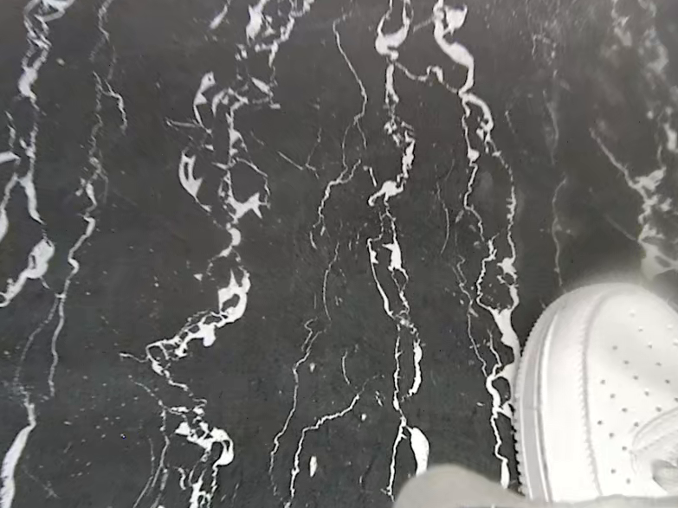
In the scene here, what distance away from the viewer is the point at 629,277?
320 millimetres

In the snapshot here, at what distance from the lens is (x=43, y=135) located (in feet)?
1.16

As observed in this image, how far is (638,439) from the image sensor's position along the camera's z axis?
0.24 metres

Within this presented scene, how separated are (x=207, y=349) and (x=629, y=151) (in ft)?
0.90

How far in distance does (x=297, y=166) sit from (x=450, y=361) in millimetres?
138

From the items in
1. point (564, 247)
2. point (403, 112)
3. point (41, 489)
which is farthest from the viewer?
point (403, 112)

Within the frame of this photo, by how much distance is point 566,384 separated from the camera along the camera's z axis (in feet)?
0.87

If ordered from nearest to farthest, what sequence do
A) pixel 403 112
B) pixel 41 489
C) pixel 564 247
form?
pixel 41 489
pixel 564 247
pixel 403 112

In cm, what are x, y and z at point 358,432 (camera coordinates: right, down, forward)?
(1.2, 8.5, 29.7)

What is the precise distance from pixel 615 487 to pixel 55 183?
1.060 ft

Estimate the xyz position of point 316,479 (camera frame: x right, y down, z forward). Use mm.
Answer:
(-10, 104, 290)

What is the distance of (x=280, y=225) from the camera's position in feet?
1.10

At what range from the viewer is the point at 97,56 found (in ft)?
1.22

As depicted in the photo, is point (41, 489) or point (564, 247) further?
point (564, 247)

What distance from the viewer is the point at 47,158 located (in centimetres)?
34.9

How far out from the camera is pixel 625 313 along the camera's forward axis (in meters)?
0.26

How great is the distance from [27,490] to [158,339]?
0.09 metres

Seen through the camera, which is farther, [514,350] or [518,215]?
[518,215]

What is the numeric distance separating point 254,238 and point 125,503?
138mm

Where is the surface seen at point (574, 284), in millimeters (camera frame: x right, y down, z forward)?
(136, 16, 320)

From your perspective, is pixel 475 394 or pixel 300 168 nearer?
pixel 475 394

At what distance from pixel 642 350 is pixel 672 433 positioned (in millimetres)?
36

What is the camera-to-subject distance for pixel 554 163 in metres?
0.34
